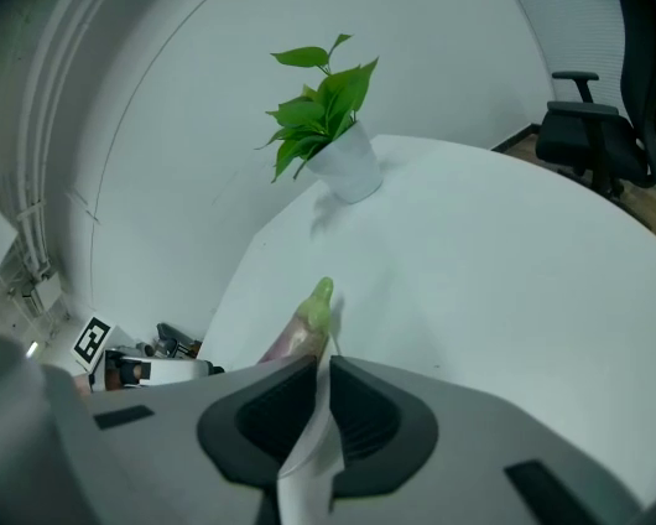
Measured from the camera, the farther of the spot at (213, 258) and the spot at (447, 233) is the spot at (213, 258).
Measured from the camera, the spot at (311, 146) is 22.7 centimetres away.
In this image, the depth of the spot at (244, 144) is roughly 106.8 centimetres.
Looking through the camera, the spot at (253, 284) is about 38.1 centimetres away.
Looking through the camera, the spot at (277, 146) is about 109.8 centimetres away.
